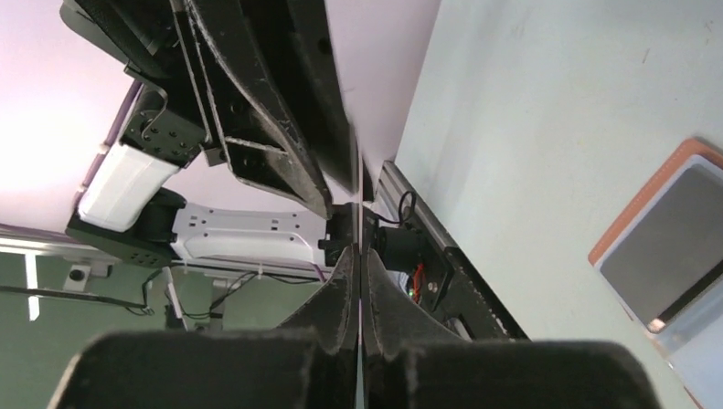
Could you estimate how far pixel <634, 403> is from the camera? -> about 3 cm
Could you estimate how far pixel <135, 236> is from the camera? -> about 47 cm
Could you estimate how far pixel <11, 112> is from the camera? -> about 66 cm
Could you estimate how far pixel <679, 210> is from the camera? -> about 23 cm
